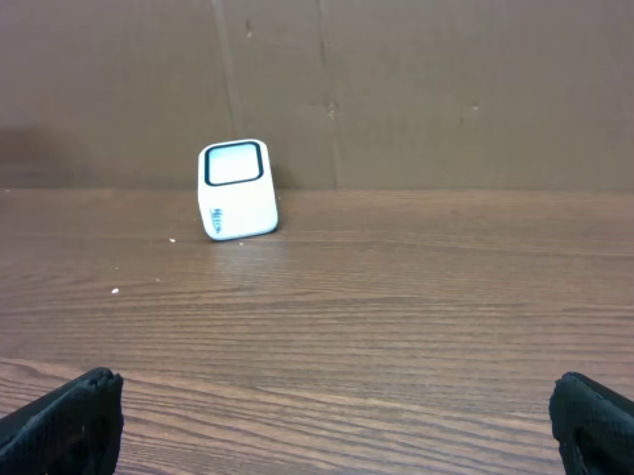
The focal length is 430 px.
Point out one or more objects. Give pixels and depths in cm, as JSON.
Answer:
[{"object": "brown board", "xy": [523, 79], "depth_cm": 50.3}]

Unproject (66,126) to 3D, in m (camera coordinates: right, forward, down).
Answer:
(-0.410, 0.730, -0.184)

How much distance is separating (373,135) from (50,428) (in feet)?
1.830

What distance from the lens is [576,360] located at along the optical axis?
30.3 centimetres

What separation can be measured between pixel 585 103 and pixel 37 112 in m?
0.822

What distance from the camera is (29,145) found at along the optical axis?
0.771 m

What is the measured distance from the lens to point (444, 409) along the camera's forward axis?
0.932 feet

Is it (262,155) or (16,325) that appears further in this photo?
(262,155)

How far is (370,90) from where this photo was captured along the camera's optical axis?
1.847 ft

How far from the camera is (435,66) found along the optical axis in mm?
526

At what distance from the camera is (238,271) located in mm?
470

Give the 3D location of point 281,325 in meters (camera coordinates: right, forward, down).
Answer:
(-0.030, 0.382, 0.078)

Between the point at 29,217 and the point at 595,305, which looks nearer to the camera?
the point at 595,305

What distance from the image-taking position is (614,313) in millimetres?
340

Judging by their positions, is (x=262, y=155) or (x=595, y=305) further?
(x=262, y=155)

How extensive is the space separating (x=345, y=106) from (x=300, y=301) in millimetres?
300

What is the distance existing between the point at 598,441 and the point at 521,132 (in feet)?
1.751

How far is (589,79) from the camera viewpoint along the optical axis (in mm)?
483
